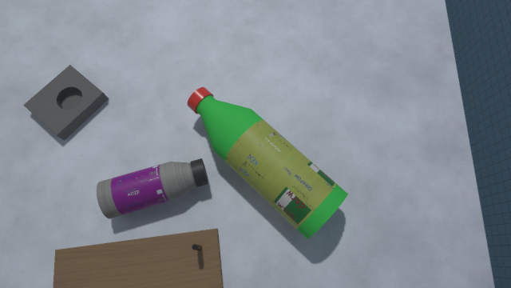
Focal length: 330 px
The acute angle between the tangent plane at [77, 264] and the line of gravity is 90 degrees.
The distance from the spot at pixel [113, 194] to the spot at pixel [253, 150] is 6.0 in.
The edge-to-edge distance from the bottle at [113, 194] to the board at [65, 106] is 3.3 in.
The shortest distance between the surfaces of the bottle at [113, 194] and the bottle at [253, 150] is 0.6 in.
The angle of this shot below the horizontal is 71 degrees.
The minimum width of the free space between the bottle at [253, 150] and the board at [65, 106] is 4.4 in.
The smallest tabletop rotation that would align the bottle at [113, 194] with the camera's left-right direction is 17 degrees.
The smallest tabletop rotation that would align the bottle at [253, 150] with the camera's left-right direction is 44 degrees.
